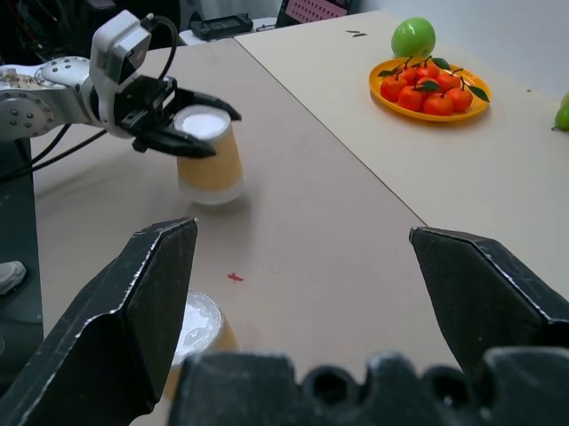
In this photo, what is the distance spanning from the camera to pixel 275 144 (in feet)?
1.612

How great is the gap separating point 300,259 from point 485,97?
0.405 m

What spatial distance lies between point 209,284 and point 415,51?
561 mm

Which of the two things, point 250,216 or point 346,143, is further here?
point 346,143

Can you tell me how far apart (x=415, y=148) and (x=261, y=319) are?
0.329 metres

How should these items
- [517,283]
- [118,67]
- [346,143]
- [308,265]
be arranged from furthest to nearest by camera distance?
[346,143] → [308,265] → [118,67] → [517,283]

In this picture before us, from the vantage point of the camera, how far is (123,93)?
0.330 meters

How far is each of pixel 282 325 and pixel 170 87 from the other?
0.853ft

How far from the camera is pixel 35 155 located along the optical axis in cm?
43.5

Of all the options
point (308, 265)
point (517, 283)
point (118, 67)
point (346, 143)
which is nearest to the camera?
point (517, 283)

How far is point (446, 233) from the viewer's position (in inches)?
3.37

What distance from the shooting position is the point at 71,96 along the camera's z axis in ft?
1.115

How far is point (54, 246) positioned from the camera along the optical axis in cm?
35.4

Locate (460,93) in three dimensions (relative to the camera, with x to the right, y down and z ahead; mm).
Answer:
(271, -177, 529)

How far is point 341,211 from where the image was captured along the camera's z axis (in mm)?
407

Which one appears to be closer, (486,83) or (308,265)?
(308,265)

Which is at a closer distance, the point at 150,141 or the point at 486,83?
the point at 150,141

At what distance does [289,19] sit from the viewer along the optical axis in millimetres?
1144

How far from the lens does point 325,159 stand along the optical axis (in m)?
0.473

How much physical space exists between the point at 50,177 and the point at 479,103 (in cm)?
61.2

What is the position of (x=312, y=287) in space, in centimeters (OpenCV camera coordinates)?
(2.9, 7.3, 33.5)

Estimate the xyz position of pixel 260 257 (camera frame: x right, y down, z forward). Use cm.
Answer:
(-2.2, 4.7, 35.6)

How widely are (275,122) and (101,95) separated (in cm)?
26.3
